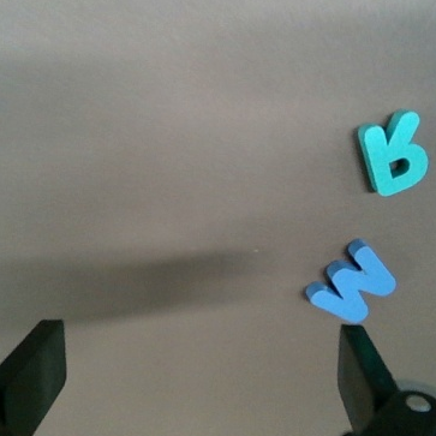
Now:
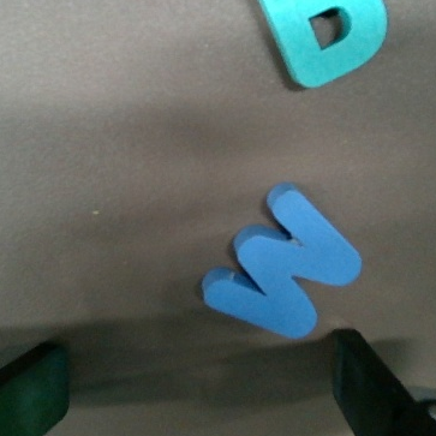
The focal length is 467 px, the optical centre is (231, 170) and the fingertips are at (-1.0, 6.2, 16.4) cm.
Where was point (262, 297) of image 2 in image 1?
[340, 300]
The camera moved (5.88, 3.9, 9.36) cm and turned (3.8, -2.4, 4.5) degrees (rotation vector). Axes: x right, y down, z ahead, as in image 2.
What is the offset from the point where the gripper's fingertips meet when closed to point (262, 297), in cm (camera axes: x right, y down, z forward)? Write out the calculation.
Match in image 1: (340, 300)
Lens distortion: small
Without the rotation = (340, 300) rotated by (-3.8, 2.4, -4.5) degrees = (375, 326)
Parallax in x = 375 - 262 = 113 px
Pixels from centre = 375 - 231 = 144 px
Depth = (focal length · move right - pixels from centre · move ahead) / parallax = (467 · 5.88 - 144 · 9.36) / 113 = (2745.96 - 1347.84) / 113 = 1398.12 / 113 = 12.4 cm
Right of the camera = (x - centre x) · depth / focal length = (262 - 231) · 12.4 / 467 = 0.8 cm
Down from the camera = (y - centre y) · depth / focal length = (297 - 170) · 12.4 / 467 = 3.4 cm
Offset = (right, down, depth) - fingertips = (0.8, 3.4, 12.4) - (-1.0, 6.2, 16.4) = (1.8, -2.8, -4.0) cm
Would closing now pinch that exact spot? no
